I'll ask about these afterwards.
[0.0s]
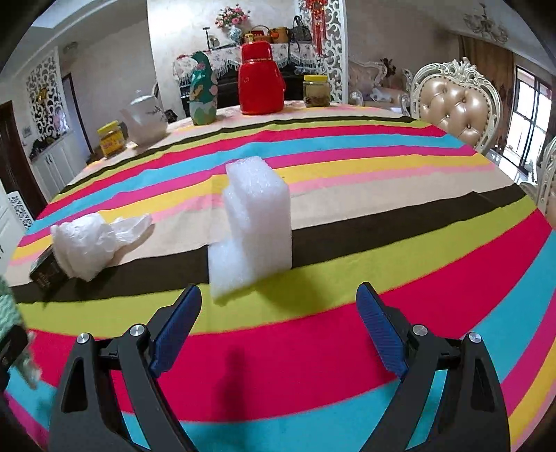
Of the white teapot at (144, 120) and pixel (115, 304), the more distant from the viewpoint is the white teapot at (144, 120).
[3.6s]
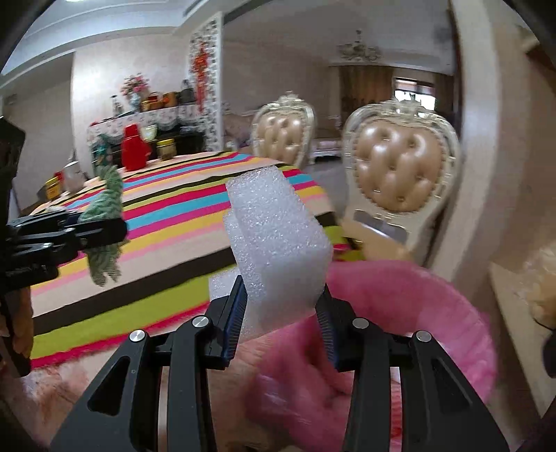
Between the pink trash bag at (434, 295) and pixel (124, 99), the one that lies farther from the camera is pixel (124, 99).
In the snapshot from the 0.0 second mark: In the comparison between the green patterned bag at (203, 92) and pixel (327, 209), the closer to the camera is pixel (327, 209).
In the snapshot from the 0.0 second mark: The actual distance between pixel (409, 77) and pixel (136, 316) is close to 164.0in.
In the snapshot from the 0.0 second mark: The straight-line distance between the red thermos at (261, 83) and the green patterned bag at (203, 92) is 6.5in.
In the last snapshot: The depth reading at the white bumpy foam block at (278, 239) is 2.8in.
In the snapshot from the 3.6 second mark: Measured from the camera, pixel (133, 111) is 77.4in away.
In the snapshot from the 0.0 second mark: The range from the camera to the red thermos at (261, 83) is 20.0in.
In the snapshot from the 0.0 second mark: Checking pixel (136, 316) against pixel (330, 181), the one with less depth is pixel (136, 316).
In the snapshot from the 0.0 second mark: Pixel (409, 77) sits 95.3in from the camera.
